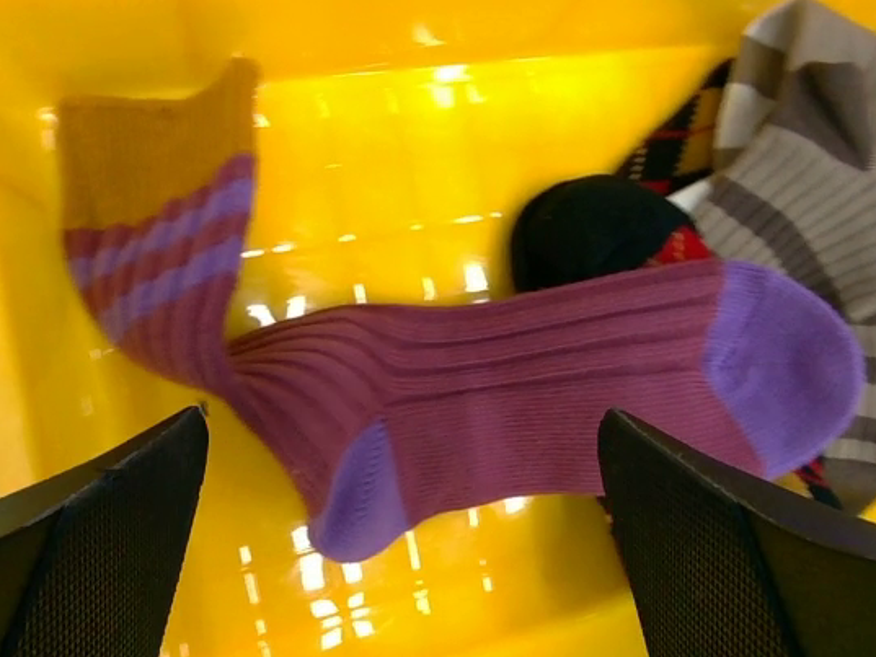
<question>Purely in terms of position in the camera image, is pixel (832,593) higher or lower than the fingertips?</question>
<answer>In the camera image, pixel (832,593) appears lower than the fingertips.</answer>
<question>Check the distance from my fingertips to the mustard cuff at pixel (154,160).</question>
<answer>116 millimetres in a straight line.</answer>
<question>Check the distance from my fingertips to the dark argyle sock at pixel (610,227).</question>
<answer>115 millimetres in a straight line.</answer>
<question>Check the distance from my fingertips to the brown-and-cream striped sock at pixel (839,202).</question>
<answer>178 millimetres in a straight line.</answer>
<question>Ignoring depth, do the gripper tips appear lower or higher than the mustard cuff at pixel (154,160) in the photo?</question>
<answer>The gripper tips are lower in the photo.</answer>
